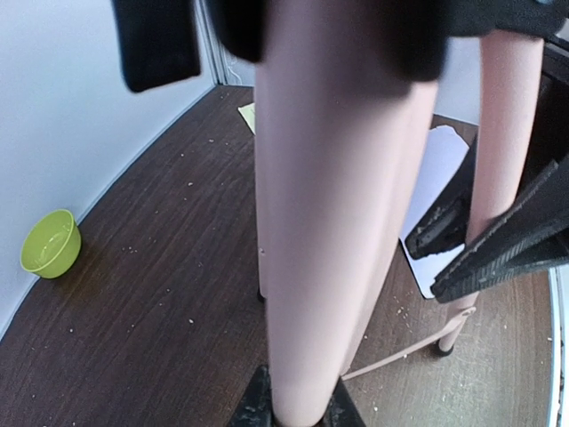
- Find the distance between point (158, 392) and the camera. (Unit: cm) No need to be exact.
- 26 centimeters or so.
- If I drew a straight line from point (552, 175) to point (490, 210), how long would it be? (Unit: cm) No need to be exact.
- They're about 2 centimeters apart.
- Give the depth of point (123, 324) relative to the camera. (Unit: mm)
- I'd estimate 307 millimeters.
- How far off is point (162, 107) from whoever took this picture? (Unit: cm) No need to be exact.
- Looks like 57 centimeters.
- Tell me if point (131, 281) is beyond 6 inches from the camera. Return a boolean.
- True
